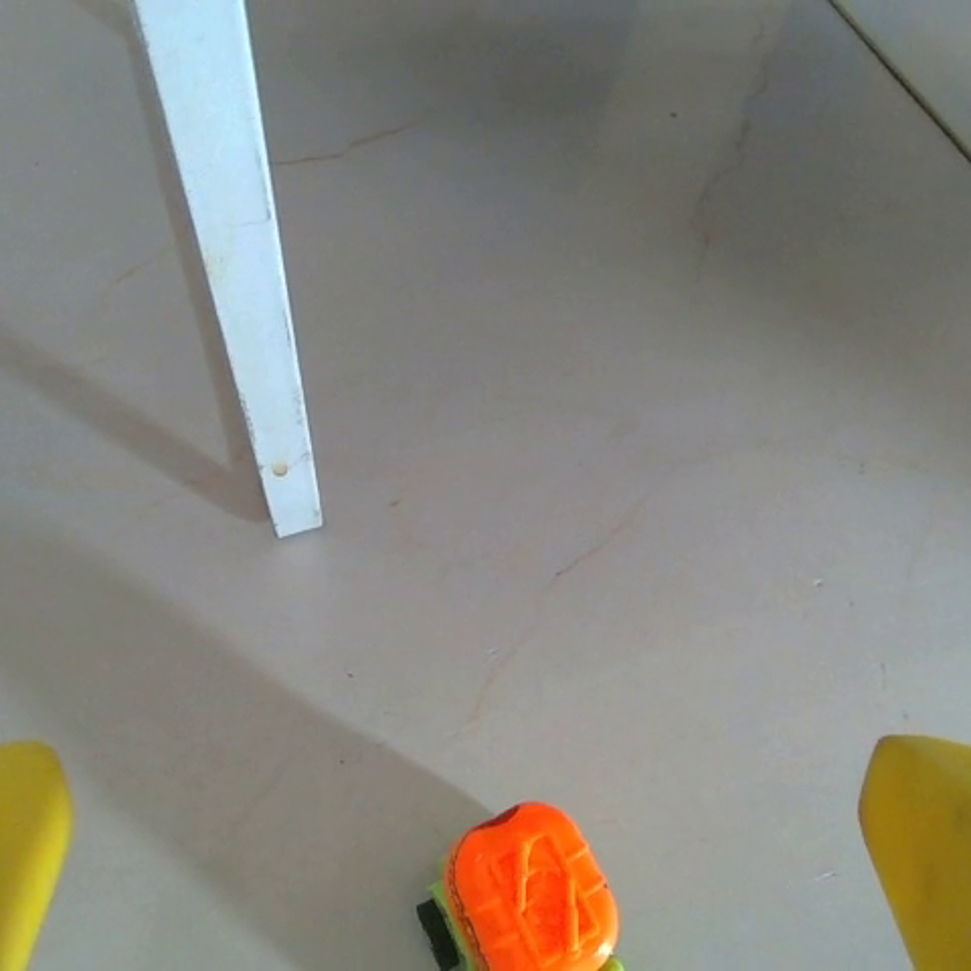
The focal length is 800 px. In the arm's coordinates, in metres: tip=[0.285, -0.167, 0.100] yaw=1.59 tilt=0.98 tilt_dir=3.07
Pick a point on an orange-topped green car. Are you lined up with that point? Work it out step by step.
Orange-topped green car: at (535, 917)
Where the gripper would land, going straight down: (414, 854)
Error right in the picture ≈ 0.018 m
Error up in the picture ≈ -0.012 m
Picture right, in the arm's axes = (cos(yaw), sin(yaw)) = (cos(1.59), sin(1.59)) = (-0.019, 1.000)
Picture up, in the arm's axes = (-sin(yaw), cos(yaw)) = (-1.000, -0.019)
Move = error right * picture right + error up * picture up = 0.018 * (-0.019, 1.000) + (-0.012) * (-1.000, -0.019) = (0.012, 0.018) m
New position = tip + move = (0.285, -0.167) + (0.012, 0.018) = (0.297, -0.149) m
Distance to move = sqrt(0.012^2 + 0.018^2) = 0.022 m
Lined up (within 0.02 m)? 0.022 >= 0.02, so no
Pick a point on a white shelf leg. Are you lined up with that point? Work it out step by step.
White shelf leg: at (251, 284)
Where the gripper would land, going straight down: (414, 854)
Error right in the picture ≈ -0.032 m
Error up in the picture ≈ 0.072 m
Picture right, in the arm's axes = (cos(yaw), sin(yaw)) = (cos(1.59), sin(1.59)) = (-0.019, 1.000)
Picture up, in the arm's axes = (-sin(yaw), cos(yaw)) = (-1.000, -0.019)
Move = error right * picture right + error up * picture up = -0.032 * (-0.019, 1.000) + 0.072 * (-1.000, -0.019) = (-0.071, -0.033) m
New position = tip + move = (0.285, -0.167) + (-0.071, -0.033) = (0.214, -0.200) m
Distance to move = sqrt((-0.071)^2 + (-0.033)^2) = 0.078 m
Lined up (within 0.02 m)? 0.078 >= 0.02, so no
